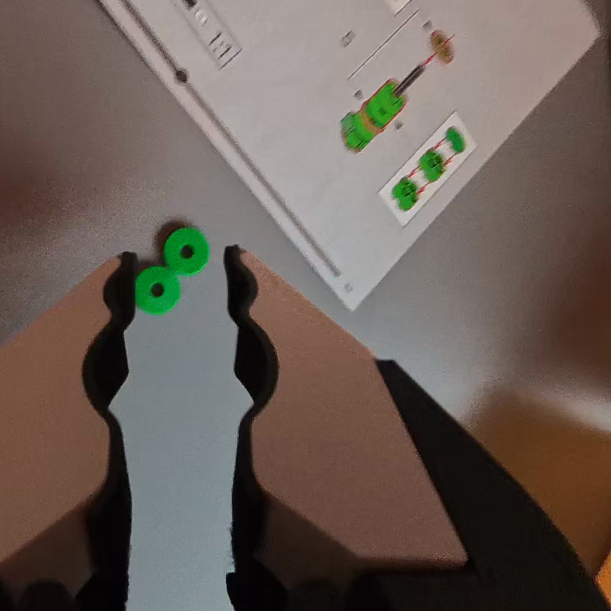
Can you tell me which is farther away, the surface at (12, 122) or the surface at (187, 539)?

The surface at (187, 539)

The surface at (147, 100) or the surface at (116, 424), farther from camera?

The surface at (147, 100)

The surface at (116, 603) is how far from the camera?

0.165m

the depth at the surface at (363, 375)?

0.097m

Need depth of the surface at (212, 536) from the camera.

0.185m

